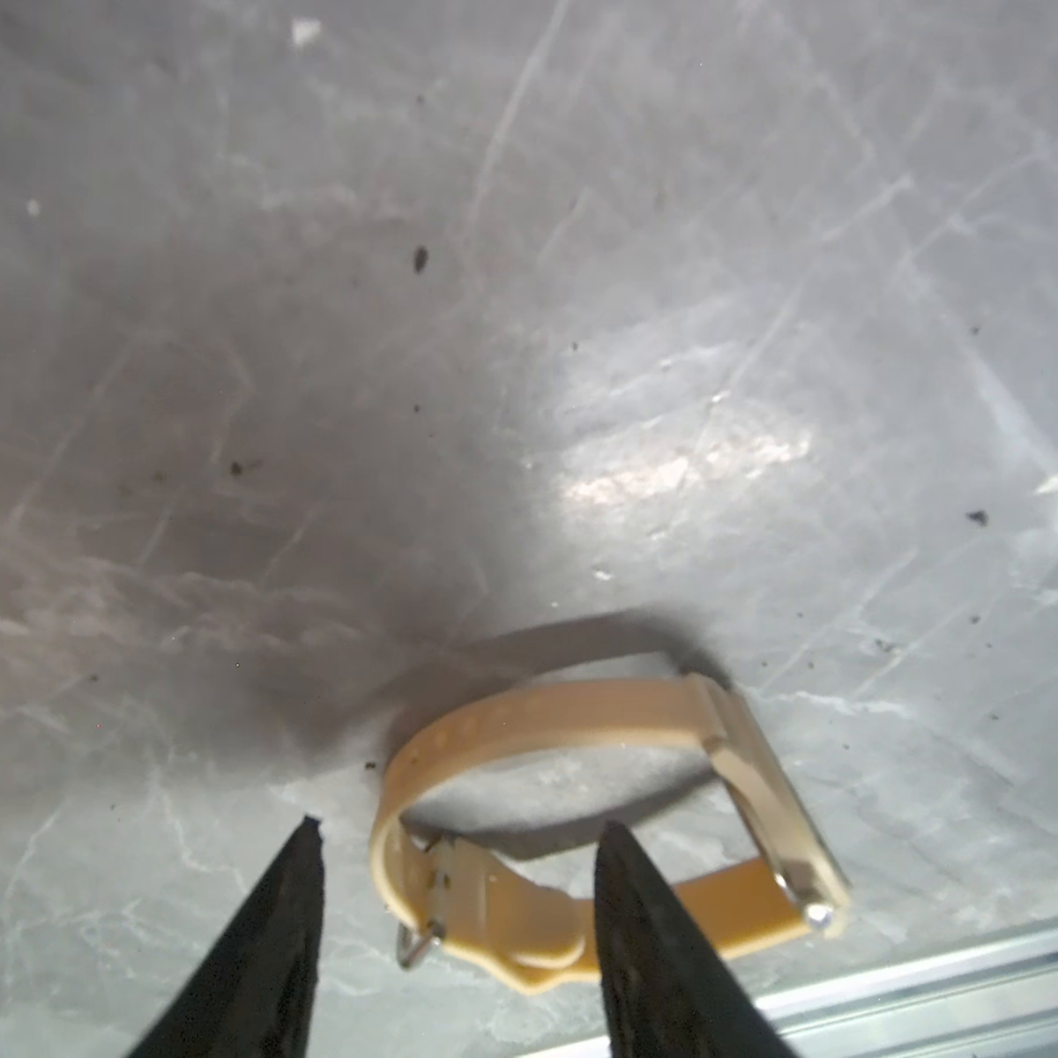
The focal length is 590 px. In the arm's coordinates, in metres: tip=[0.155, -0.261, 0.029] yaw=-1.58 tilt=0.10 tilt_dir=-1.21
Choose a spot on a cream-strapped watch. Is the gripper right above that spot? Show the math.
Cream-strapped watch: pixel (462, 901)
Spot straight below the gripper: (456, 767)
Gap right in the picture ≈ 0.000 m
Gap up in the picture ≈ -0.022 m
Picture right, in the arm's axes = (cos(yaw), sin(yaw)) = (cos(-1.58), sin(-1.58)) = (-0.009, -1.000)
Picture up, in the arm's axes = (-sin(yaw), cos(yaw)) = (1.000, -0.009)
Move = gap right · picture right + gap up · picture up = 0.000 · (-0.009, -1.000) + (-0.022) · (1.000, -0.009) = (-0.022, 0.000) m
Target = tip + move = (0.155, -0.261) + (-0.022, 0.000) = (0.133, -0.261) m
Length of the move = √((-0.022)² + 0.000²) = 0.022 m
Lined up (within 0.02 m)? 0.022 ≥ 0.02, so no
